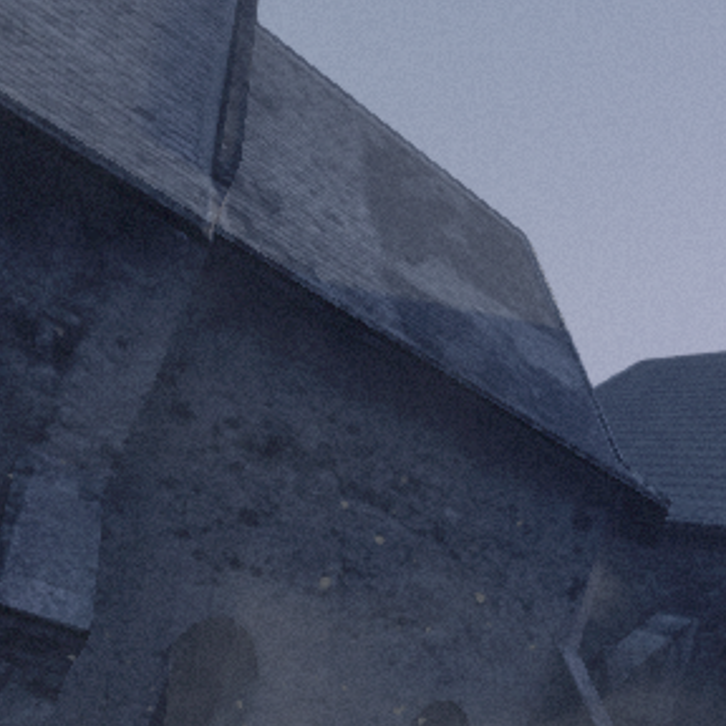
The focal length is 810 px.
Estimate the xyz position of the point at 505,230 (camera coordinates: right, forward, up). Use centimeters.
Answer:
(241, 1394, 210)

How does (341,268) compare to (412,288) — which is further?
(412,288)

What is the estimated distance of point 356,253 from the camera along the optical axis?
9.08 m

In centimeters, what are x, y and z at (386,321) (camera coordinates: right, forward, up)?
(25, 827, 36)

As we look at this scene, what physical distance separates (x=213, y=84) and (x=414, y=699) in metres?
6.64

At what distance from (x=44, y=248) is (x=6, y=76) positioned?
1190 mm

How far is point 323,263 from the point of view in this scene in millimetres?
8351

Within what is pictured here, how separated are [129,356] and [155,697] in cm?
308

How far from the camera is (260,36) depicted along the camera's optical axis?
1200 centimetres

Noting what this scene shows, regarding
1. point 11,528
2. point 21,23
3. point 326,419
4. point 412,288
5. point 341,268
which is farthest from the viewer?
point 412,288

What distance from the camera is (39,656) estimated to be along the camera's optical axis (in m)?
4.99

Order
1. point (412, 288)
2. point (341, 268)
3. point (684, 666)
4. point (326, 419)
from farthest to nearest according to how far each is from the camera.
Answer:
point (684, 666)
point (412, 288)
point (341, 268)
point (326, 419)

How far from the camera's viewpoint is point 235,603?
24.0 feet

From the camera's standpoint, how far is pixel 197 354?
740 cm

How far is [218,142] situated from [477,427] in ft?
12.9

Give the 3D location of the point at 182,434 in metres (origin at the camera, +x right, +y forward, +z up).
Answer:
(-1.60, 7.24, -0.68)

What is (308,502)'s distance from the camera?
25.7 feet

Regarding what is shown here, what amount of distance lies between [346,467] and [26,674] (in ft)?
12.5

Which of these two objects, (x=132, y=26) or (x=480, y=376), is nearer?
(x=132, y=26)

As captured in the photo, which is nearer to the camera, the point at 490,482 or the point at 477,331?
the point at 490,482

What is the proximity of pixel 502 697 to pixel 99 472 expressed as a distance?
5.34 meters

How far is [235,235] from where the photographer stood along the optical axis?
7226 millimetres

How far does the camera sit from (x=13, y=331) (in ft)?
20.7
